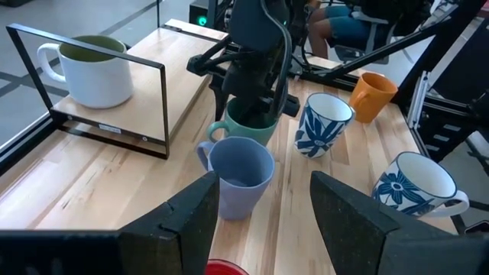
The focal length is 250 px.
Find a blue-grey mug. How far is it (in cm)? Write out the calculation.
Position in the image: (238, 157)
Endpoints: (228, 137), (253, 206)
Size in pixels = √((253 - 228)² + (206 - 137)²) = 73 px
Physical size ≈ 10.3 cm
Distance from the camera = focal length × physical size / size in pixels = 250 × 10.3 / 73 = 35.3 cm
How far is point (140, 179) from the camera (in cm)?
38.9
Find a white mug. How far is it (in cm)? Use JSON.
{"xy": [415, 187], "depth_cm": 33.7}
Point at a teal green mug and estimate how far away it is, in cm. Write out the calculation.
Position in the image: (257, 129)
Endpoints: (224, 119), (267, 143)
Size in pixels = √((267 - 224)² + (143 - 119)²) = 49 px
Physical size ≈ 7.9 cm
Distance from the camera = focal length × physical size / size in pixels = 250 × 7.9 / 49 = 40.3 cm
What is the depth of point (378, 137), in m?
0.59
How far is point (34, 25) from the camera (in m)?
2.30
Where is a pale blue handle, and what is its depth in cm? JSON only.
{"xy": [206, 145], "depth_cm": 35.3}
